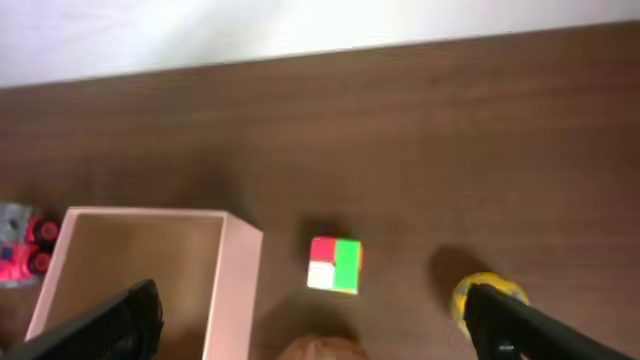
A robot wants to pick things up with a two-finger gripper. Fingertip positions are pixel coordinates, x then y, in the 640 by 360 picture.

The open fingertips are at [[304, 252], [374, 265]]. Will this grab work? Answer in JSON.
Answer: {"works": true}

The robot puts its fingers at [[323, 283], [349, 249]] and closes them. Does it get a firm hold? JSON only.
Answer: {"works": false, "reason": "too_narrow"}

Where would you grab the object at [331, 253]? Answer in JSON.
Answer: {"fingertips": [[306, 263], [370, 270]]}

